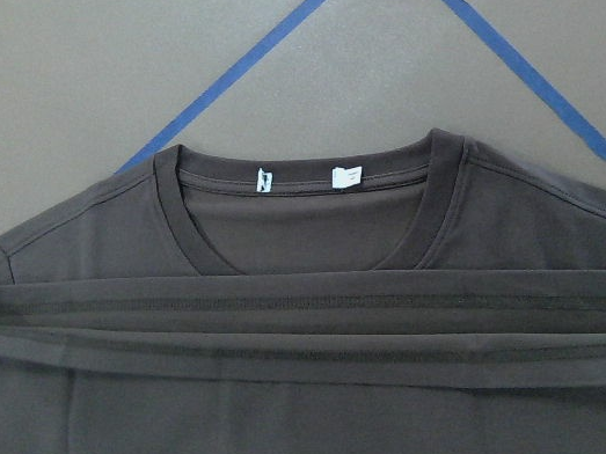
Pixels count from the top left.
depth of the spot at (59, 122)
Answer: approx. 39.2 cm
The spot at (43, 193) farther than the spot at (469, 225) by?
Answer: approx. 8.0 cm
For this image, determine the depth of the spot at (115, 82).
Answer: approx. 38.5 cm
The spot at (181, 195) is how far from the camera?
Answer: approx. 35.9 cm
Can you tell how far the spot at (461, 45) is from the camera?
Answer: approx. 32.5 cm
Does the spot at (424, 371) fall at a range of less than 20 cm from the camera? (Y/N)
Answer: N
